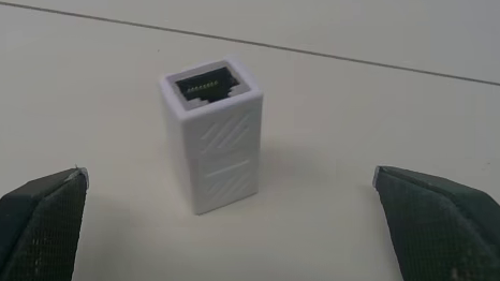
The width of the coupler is 0.8 in.
